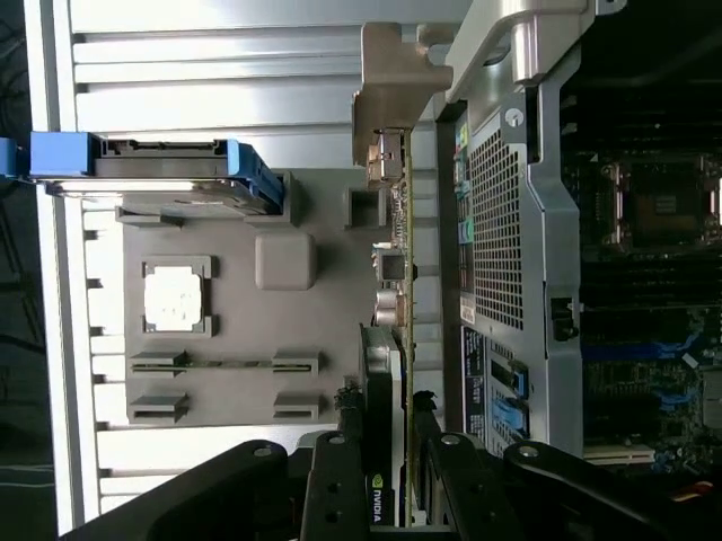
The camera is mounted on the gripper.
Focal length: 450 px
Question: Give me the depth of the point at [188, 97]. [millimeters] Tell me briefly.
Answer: The camera is separated from the point at [188, 97] by 360 millimeters.

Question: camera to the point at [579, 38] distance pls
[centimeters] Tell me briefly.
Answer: The distance between the lens and the point at [579, 38] is 20.2 centimeters.

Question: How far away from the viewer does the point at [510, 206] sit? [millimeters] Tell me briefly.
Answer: The estimated depth of the point at [510, 206] from the camera is 237 millimeters.

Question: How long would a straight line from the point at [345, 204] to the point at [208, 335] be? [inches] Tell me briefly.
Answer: The point at [345, 204] and the point at [208, 335] sit about 5.9 inches from each other.

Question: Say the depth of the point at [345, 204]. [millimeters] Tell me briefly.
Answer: The estimated depth of the point at [345, 204] from the camera is 323 millimeters.

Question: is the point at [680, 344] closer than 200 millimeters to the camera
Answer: Nope

